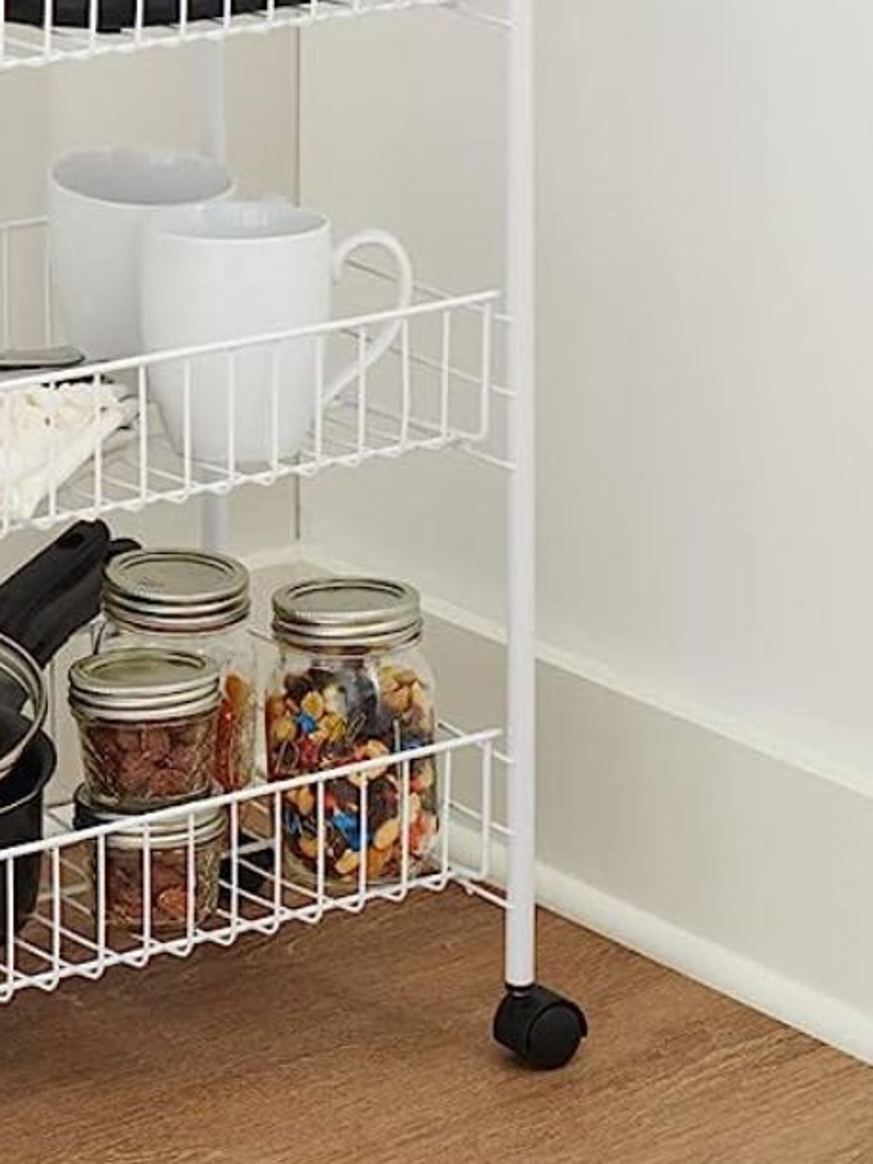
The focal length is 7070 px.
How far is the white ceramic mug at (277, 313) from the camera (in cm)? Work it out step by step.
Edges: (139, 298), (413, 298)
Actual span ≈ 13.3 cm
Span in pixels = 413 - 139 = 274 px
Distance = focal length × actual span / span in pixels = 7070 × 13.3 / 274 = 343.2 cm
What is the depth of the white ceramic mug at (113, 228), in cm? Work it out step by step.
Edges: (129, 149), (129, 357)
Actual span ≈ 10.3 cm
Span in pixels = 357 - 149 = 208 px
Distance = focal length × actual span / span in pixels = 7070 × 10.3 / 208 = 350.1 cm
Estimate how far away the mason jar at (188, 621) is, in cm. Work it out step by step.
Edges: (216, 553), (217, 792)
Actual span ≈ 12.1 cm
Span in pixels = √((217 - 216)² + (792 - 553)²) = 239 px
Distance = focal length × actual span / span in pixels = 7070 × 12.1 / 239 = 357.9 cm
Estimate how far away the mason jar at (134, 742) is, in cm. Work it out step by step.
Edges: (143, 647), (143, 814)
Actual span ≈ 8.3 cm
Span in pixels = 814 - 647 = 167 px
Distance = focal length × actual span / span in pixels = 7070 × 8.3 / 167 = 351.4 cm
